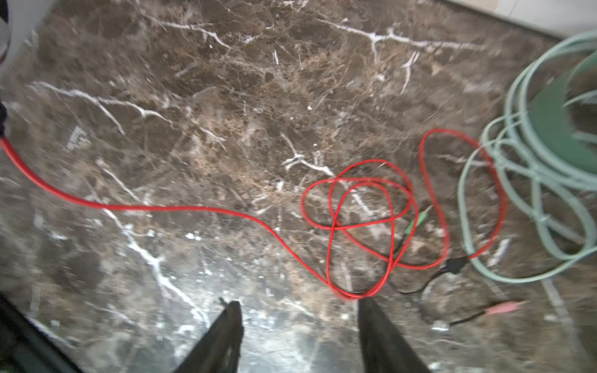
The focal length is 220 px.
Query: How far does the small green plug at column 421, row 216 lie from the point of view of this shot?
Result: Approximately 11.1 inches.
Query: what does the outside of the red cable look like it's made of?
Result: plastic or rubber
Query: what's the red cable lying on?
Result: a brown marbled surface
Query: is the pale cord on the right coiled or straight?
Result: coiled
Query: Pixel column 262, row 155 vs the black splitter at column 455, row 263, which is nearer the lens?
Result: The black splitter at column 455, row 263.
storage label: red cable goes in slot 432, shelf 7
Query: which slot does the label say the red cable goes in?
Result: slot 432
Query: Could you estimate how far the pink plug at column 500, row 308 is from the camera?
Result: Approximately 10.0 inches.
